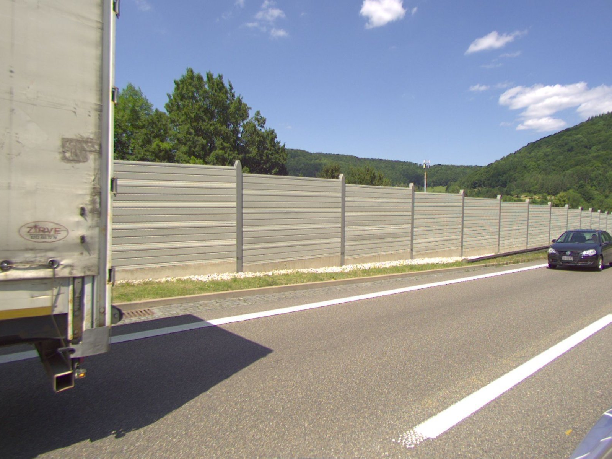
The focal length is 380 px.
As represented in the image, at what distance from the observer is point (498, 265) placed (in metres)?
14.7

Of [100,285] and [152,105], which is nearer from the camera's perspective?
[152,105]

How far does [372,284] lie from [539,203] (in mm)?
19404

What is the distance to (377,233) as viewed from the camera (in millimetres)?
14196

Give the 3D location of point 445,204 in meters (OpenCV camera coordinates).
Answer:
(6.24, -1.08, 16.98)

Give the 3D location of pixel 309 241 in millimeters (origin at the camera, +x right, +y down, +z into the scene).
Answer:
(107, 372, 12210)

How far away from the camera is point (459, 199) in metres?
17.7

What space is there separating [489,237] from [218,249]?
15194 mm

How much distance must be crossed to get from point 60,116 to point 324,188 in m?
10.3

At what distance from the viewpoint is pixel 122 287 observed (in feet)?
27.7

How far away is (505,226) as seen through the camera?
20.9 metres

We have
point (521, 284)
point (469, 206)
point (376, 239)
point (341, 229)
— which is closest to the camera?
point (521, 284)

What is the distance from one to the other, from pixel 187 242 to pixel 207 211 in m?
0.92

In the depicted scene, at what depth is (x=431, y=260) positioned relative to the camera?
50.5 ft

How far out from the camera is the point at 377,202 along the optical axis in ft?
46.4

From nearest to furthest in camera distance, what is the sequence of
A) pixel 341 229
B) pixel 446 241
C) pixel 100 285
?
pixel 100 285, pixel 341 229, pixel 446 241

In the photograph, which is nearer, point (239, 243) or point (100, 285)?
point (100, 285)

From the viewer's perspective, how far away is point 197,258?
10.1 meters

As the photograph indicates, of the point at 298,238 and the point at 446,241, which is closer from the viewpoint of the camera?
the point at 298,238

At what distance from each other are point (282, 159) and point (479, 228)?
2338cm

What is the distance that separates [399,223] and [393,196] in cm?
111

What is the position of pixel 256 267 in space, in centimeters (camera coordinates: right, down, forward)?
(-144, 105, 1101)

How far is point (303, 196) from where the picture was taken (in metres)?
12.0
